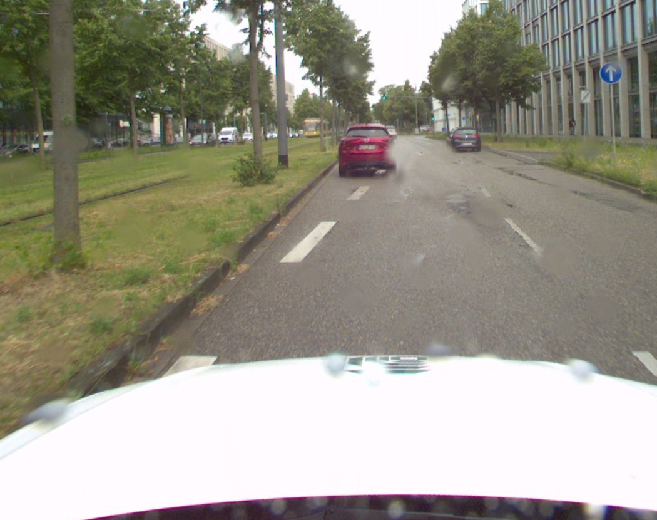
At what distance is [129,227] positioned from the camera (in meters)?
9.08

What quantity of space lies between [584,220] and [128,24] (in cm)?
2982

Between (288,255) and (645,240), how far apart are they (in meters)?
4.46

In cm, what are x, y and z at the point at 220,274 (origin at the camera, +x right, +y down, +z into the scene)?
(-106, 11, 635)

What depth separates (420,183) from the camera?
1596 cm

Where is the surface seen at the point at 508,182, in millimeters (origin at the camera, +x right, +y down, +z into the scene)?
(4697, -1942, 15428)

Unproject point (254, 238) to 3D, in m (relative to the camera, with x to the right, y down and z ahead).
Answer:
(-0.94, -0.30, 8.15)

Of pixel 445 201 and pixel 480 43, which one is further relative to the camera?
pixel 480 43

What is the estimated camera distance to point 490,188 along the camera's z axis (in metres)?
14.1

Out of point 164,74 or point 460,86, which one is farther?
point 460,86

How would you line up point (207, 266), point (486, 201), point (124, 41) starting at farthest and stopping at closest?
point (124, 41) → point (486, 201) → point (207, 266)

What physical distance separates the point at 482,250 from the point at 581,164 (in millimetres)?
11566

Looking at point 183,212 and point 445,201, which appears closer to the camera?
point 183,212

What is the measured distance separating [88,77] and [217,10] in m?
19.6

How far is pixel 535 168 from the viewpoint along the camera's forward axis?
65.4ft

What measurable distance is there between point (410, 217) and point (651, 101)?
40377mm

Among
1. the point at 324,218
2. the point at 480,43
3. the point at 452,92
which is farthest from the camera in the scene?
the point at 452,92

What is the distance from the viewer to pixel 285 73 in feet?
65.6

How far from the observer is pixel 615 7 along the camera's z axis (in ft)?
148

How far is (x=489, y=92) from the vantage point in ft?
141

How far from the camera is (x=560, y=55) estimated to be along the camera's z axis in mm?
59305

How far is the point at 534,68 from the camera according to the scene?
127 feet

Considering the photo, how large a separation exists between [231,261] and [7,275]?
209 cm
